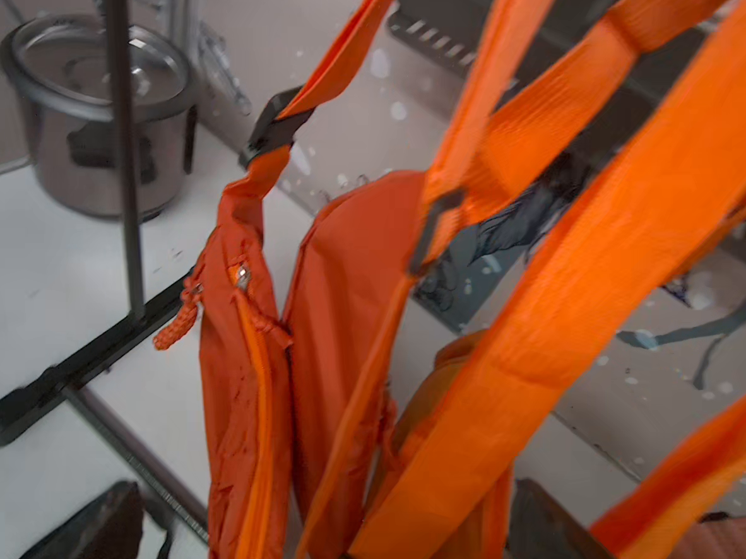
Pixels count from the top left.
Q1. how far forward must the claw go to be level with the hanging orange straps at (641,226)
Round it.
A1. 0.05m

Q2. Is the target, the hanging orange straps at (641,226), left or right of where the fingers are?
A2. Right

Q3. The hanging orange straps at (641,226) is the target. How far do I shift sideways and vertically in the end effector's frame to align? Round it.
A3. Right by 0.09m, then up by 0.04m

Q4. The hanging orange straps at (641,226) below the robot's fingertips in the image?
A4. No

